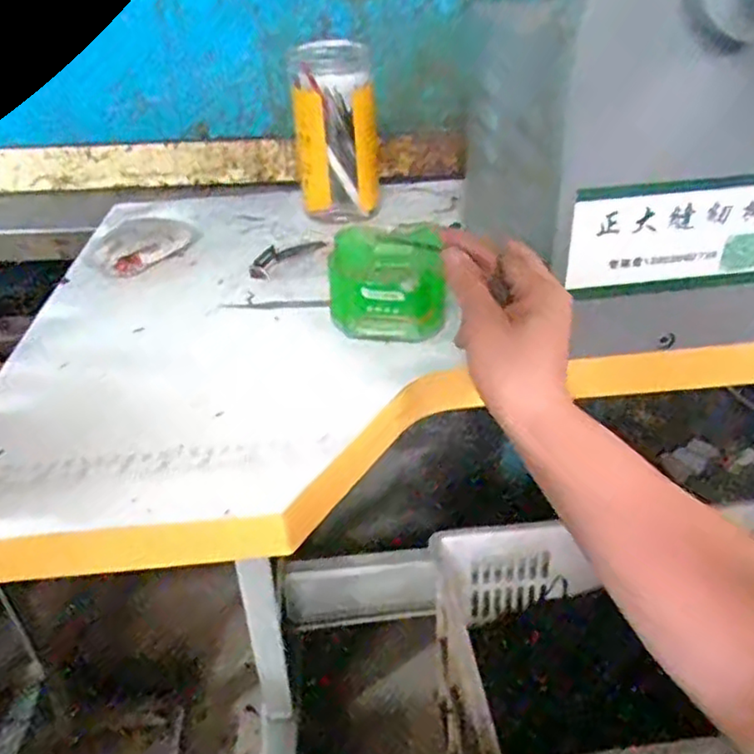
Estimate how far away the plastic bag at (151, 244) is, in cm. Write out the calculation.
Edge pixels: (98, 267), (186, 222)
Physical size ≈ 9.7 cm
Size in the image = √((186 - 98)² + (267 - 222)²) = 99 px
Focal length ≈ 660 px
Distance from the camera = focal length · physical size / size in the image = 660 · 9.7 / 99 = 64.7 cm
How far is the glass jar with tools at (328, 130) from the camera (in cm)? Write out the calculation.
Edge pixels: (328, 39), (346, 220)
Physical size ≈ 18.8 cm
Size in the image = √((346 - 328)² + (220 - 39)²) = 182 px
Distance from the camera = focal length · physical size / size in the image = 660 · 18.8 / 182 = 68.2 cm
